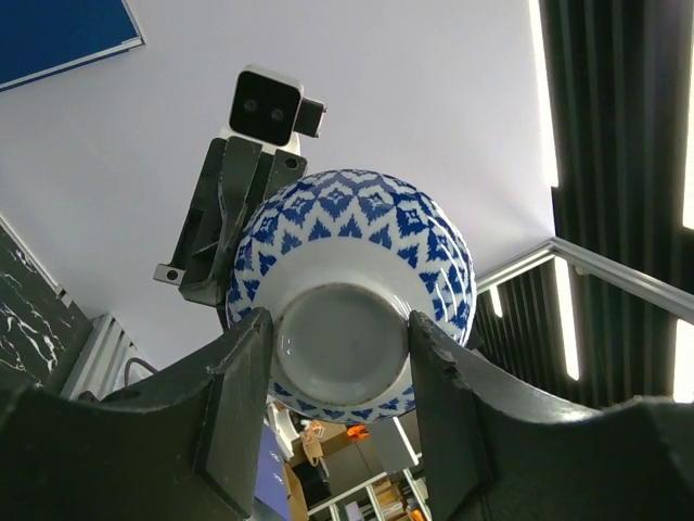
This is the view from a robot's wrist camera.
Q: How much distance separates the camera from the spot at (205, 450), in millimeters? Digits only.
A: 70
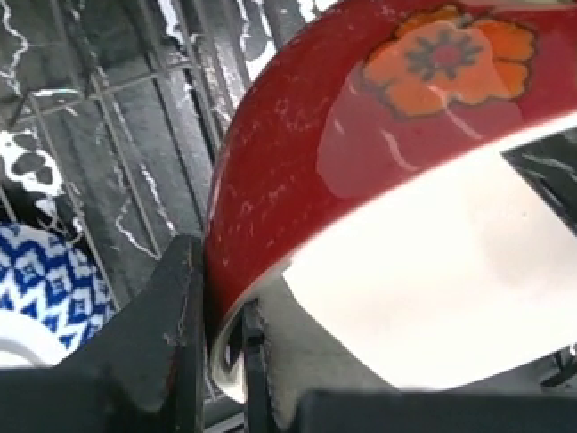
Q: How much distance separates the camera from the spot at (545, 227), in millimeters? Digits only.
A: 175
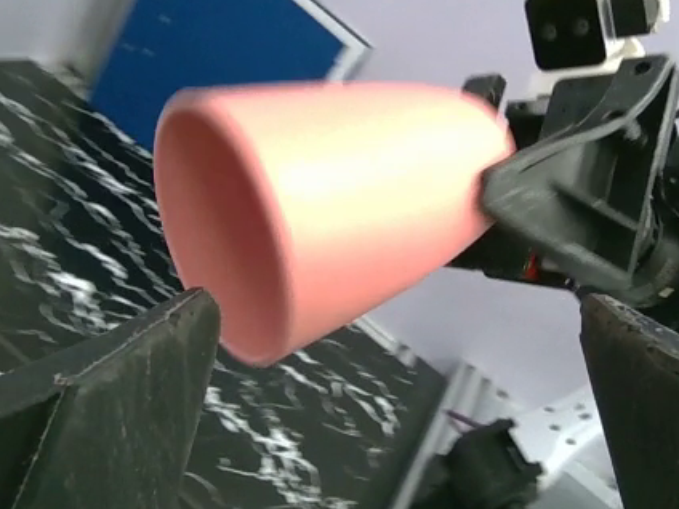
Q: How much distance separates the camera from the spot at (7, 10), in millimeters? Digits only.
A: 824
